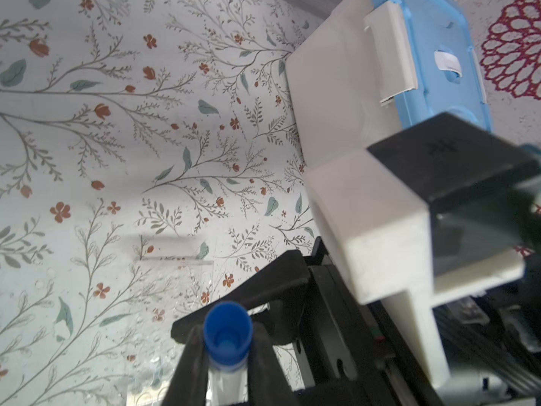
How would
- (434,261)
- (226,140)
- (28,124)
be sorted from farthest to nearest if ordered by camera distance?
1. (226,140)
2. (28,124)
3. (434,261)

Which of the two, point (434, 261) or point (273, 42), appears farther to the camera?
point (273, 42)

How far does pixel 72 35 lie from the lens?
23.0cm

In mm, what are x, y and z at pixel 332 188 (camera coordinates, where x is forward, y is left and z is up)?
(78, -17, 4)

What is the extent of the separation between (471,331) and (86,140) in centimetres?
31.1

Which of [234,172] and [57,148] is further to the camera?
[234,172]

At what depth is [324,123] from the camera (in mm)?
398

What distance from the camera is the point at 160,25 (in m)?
0.297

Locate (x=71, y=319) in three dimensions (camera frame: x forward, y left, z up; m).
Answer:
(0.207, 0.179, -0.098)

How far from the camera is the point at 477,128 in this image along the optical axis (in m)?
0.077

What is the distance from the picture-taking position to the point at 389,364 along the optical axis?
111 mm

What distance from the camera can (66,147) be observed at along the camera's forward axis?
0.217 meters

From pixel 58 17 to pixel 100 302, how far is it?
0.272 meters

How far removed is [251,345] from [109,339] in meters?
0.220

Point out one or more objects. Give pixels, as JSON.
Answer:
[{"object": "clear tube", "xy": [226, 337]}]

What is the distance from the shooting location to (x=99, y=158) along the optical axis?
9.26 inches

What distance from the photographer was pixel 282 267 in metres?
0.141

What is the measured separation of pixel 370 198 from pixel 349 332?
0.224 feet
